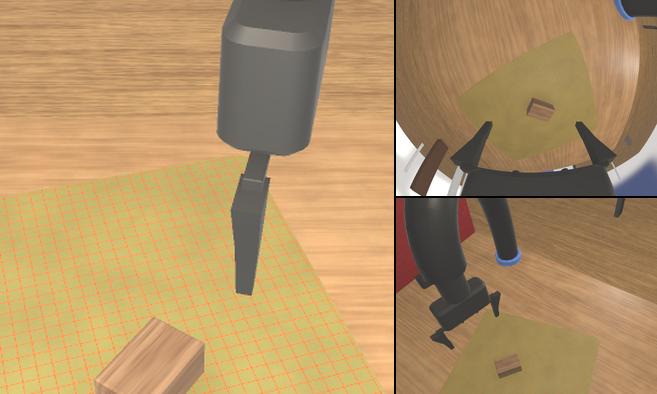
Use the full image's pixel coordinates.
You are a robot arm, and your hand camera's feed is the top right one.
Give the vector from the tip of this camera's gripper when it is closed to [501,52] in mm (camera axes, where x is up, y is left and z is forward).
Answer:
(133, 66, 85)

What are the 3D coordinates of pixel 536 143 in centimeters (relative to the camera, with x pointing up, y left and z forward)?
(-15.9, -3.5, 34.6)

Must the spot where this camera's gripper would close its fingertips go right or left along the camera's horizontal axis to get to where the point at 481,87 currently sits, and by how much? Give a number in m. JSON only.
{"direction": "left", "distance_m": 0.123}

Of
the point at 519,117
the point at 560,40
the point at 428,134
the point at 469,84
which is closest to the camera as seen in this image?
the point at 560,40

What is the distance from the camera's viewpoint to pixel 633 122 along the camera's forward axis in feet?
4.903

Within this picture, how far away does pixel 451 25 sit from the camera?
175 millimetres

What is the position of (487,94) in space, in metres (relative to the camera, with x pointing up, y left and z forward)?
(0.009, 0.098, 0.260)

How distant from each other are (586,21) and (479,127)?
16.55 inches

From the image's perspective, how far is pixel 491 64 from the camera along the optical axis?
22.7 centimetres

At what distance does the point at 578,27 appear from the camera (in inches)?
7.34

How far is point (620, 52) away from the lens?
20.3cm

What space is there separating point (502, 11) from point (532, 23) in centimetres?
7.2

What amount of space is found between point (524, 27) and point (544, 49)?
6.5 cm

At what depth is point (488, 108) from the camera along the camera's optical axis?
278 mm

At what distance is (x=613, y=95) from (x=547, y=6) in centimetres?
31.5

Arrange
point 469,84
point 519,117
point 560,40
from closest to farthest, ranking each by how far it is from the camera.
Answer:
1. point 560,40
2. point 469,84
3. point 519,117

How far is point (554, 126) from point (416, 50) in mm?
1895

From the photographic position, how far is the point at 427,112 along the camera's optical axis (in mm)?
1305

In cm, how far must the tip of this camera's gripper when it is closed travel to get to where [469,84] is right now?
20.7

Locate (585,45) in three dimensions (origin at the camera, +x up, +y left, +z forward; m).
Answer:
(0.125, -0.140, 0.204)

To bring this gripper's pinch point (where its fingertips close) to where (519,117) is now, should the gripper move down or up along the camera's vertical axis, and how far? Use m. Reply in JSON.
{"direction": "down", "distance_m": 0.022}

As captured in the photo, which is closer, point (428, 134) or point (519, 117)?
point (519, 117)

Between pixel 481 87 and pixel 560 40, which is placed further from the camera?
pixel 481 87

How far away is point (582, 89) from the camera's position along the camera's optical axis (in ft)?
0.840

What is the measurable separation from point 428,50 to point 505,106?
29.4 centimetres

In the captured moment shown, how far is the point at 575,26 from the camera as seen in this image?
18.6 cm
